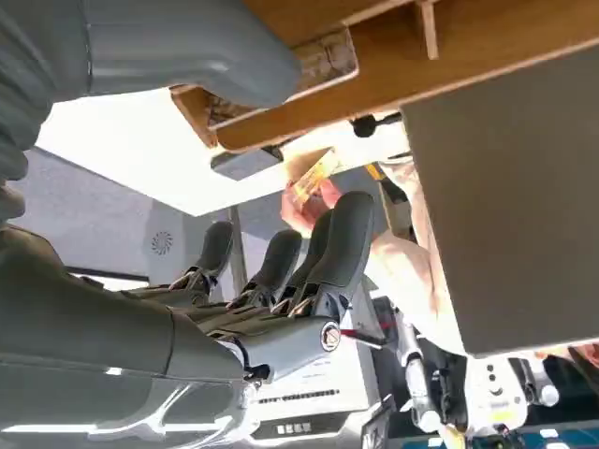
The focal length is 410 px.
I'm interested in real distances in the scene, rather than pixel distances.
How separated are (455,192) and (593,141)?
86 millimetres

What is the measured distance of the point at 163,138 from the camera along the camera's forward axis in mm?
417

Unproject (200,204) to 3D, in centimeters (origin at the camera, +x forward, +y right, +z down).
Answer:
(58.2, -14.2, -2.9)

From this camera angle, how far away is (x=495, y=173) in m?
0.259

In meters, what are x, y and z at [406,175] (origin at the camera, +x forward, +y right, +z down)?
(0.922, 0.244, -0.112)

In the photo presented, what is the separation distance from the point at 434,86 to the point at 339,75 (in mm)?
45

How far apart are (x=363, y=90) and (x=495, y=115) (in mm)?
158

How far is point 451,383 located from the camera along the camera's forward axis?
177.3 cm

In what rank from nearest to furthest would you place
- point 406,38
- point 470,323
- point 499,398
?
point 406,38
point 470,323
point 499,398

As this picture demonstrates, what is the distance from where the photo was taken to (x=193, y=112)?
0.569 feet

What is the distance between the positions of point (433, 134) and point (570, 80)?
0.093m

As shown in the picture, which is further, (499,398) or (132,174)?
(499,398)

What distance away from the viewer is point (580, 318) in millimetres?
206

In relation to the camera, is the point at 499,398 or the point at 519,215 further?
the point at 499,398

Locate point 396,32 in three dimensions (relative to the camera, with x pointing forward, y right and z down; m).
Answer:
(0.171, 0.041, -0.081)

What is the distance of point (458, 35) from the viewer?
0.159 metres

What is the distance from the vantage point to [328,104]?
0.167 m

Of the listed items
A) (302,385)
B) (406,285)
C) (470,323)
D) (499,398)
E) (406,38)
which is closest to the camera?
(406,38)

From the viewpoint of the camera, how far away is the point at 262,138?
174 millimetres

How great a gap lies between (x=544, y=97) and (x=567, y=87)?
16 mm

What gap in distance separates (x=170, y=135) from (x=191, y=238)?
1.096 m

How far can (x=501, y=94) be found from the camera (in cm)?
28.3

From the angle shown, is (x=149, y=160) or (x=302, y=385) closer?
(x=149, y=160)
